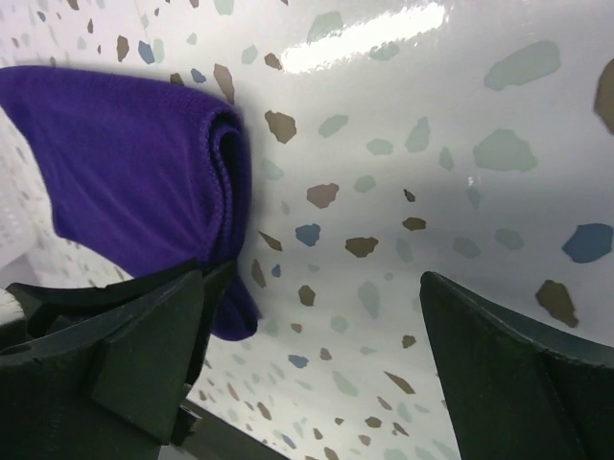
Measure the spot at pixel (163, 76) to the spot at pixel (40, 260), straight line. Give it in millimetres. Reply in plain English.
536 mm
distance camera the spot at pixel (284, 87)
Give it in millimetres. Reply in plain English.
About 170 mm from the camera.
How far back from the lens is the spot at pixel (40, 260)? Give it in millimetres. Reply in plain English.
Somewhere near 601 mm.
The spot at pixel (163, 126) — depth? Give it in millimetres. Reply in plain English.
Maybe 212 mm.
